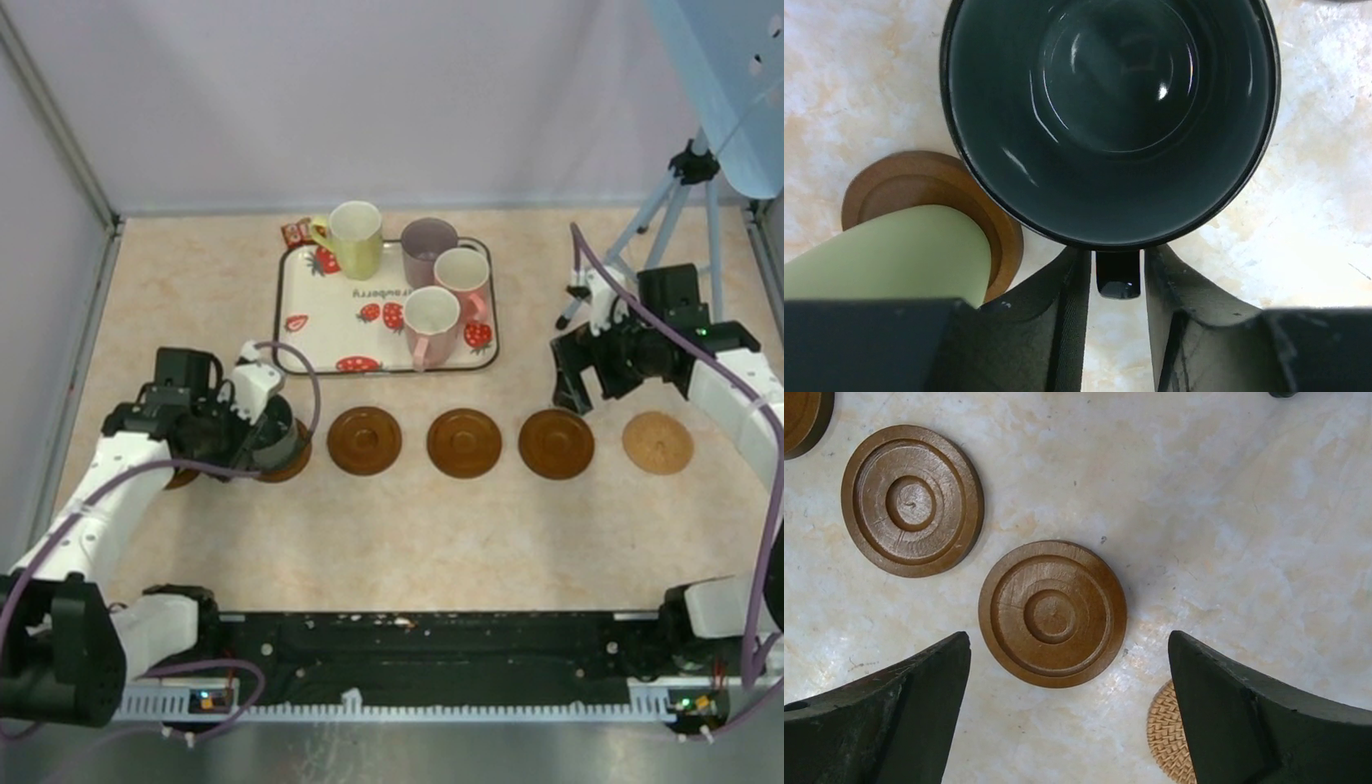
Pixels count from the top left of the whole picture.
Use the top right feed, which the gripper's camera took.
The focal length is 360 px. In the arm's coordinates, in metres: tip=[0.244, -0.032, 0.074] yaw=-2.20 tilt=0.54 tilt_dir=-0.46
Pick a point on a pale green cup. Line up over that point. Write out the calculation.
Pale green cup: at (885, 252)
Going straight down, the gripper lands at: (1118, 239)
Error right in the picture ~ -0.095 m
Error up in the picture ~ -0.004 m
Picture right, in the arm's axes = (cos(yaw), sin(yaw)) = (cos(-2.20), sin(-2.20)) = (-0.589, -0.808)
Picture up, in the arm's axes = (-sin(yaw), cos(yaw)) = (0.808, -0.589)
Move = error right * picture right + error up * picture up = -0.095 * (-0.589, -0.808) + (-0.004) * (0.808, -0.589) = (0.053, 0.079) m
New position = tip + move = (0.244, -0.032) + (0.053, 0.079) = (0.297, 0.047) m
Length of the move = sqrt(0.053**2 + 0.079**2) = 0.095 m
Already lined up (within 0.02 m)? 0.095 >= 0.02, so no
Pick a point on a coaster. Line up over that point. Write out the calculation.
Coaster: at (930, 179)
Going straight down, the gripper lands at: (1118, 239)
Error right in the picture ~ -0.112 m
Error up in the picture ~ 0.008 m
Picture right, in the arm's axes = (cos(yaw), sin(yaw)) = (cos(-2.20), sin(-2.20)) = (-0.589, -0.808)
Picture up, in the arm's axes = (-sin(yaw), cos(yaw)) = (0.808, -0.589)
Move = error right * picture right + error up * picture up = -0.112 * (-0.589, -0.808) + 0.008 * (0.808, -0.589) = (0.072, 0.086) m
New position = tip + move = (0.244, -0.032) + (0.072, 0.086) = (0.316, 0.054) m
Length of the move = sqrt(0.072**2 + 0.086**2) = 0.112 m
Already lined up (within 0.02 m)? 0.112 >= 0.02, so no
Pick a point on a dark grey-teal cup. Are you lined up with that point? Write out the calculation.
Dark grey-teal cup: at (1109, 109)
Going straight down, the gripper lands at: (1118, 239)
Error right in the picture ~ -0.004 m
Error up in the picture ~ 0.053 m
Picture right, in the arm's axes = (cos(yaw), sin(yaw)) = (cos(-2.20), sin(-2.20)) = (-0.589, -0.808)
Picture up, in the arm's axes = (-sin(yaw), cos(yaw)) = (0.808, -0.589)
Move = error right * picture right + error up * picture up = -0.004 * (-0.589, -0.808) + 0.053 * (0.808, -0.589) = (0.045, -0.028) m
New position = tip + move = (0.244, -0.032) + (0.045, -0.028) = (0.289, -0.060) m
Length of the move = sqrt(0.045**2 + (-0.028)**2) = 0.053 m
Lined up (within 0.02 m)? 0.053 >= 0.02, so no
